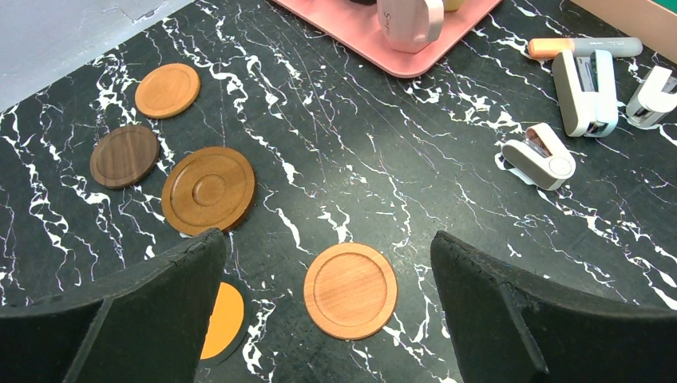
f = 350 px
axial distance tip to the ringed orange-brown coaster located at <351, 282> (centimeters) = 6.5
the highlighter pen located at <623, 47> horizontal side vs hand = right
remaining stroke from fingertips to the highlighter pen (centimeters) = 29.3
the ringed orange-brown coaster located at <351, 282> side-to-side offset from the jaws (centimeters) = 2.1 to the right
